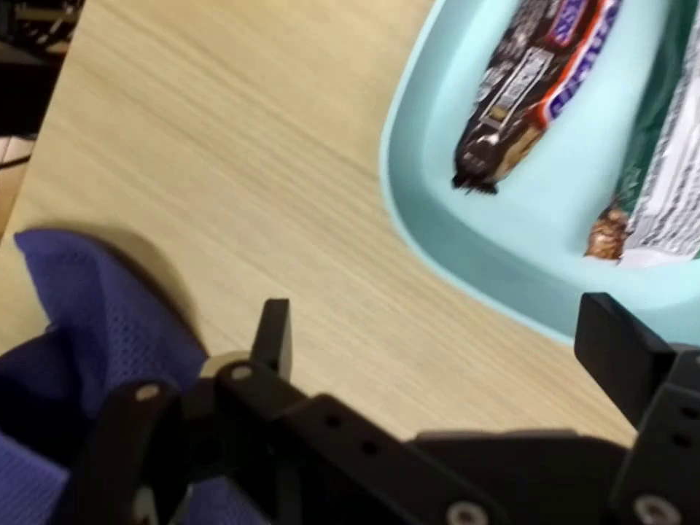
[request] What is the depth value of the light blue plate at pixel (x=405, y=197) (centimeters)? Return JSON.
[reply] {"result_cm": 26.6}
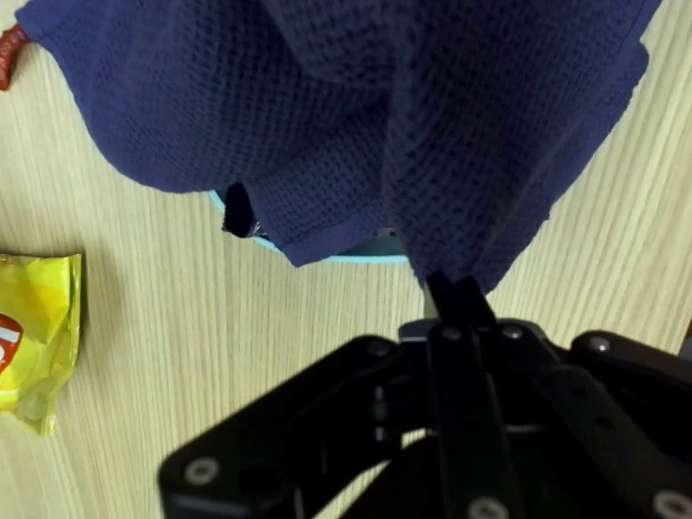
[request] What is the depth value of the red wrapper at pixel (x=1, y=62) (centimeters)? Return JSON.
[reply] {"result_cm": 28.3}
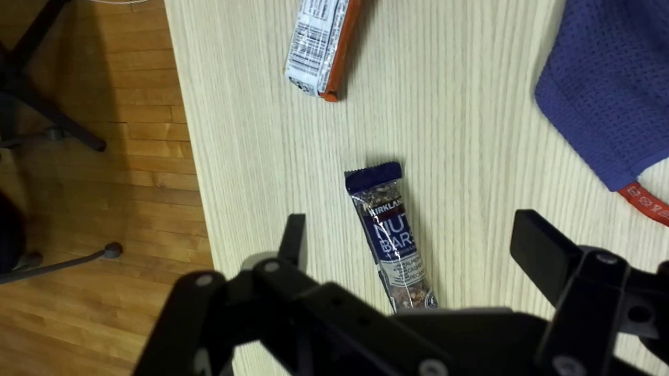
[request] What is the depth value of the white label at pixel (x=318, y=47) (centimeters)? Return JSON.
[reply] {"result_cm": 27.7}
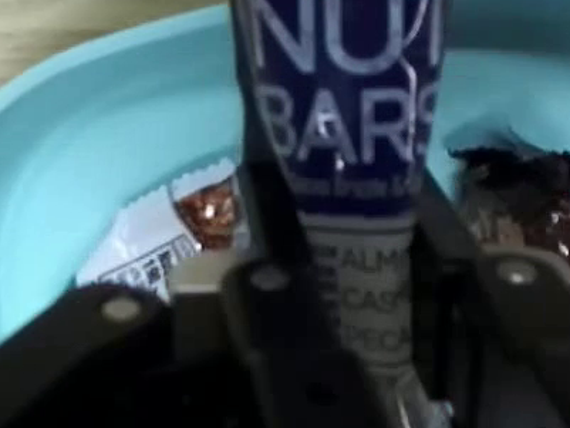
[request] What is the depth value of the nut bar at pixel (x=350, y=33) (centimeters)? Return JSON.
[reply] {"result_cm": 14.5}
